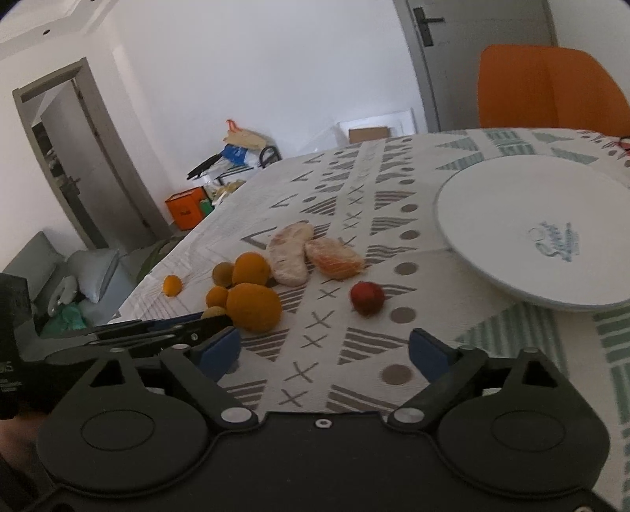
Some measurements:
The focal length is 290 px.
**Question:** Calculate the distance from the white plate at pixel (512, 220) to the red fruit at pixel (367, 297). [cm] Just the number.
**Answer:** 15.3

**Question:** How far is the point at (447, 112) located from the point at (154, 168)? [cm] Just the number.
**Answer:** 243.8

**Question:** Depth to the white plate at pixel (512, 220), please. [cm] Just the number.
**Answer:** 22.3

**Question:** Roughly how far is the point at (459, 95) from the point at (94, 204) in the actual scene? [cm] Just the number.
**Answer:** 326.2

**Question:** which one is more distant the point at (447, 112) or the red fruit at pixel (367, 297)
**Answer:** point at (447, 112)

